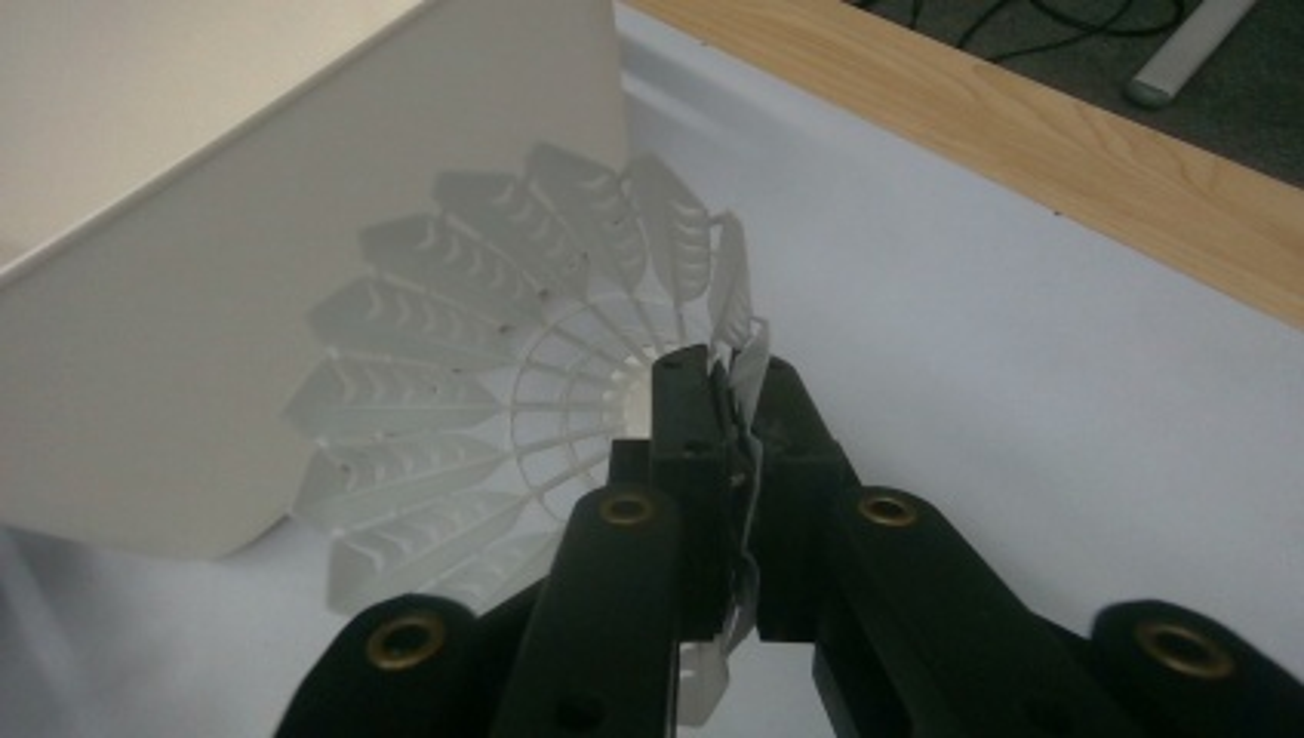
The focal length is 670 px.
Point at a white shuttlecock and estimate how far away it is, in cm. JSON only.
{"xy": [567, 269], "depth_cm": 16.1}
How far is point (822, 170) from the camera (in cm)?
31.6
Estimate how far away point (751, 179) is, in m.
0.318
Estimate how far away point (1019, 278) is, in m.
0.279
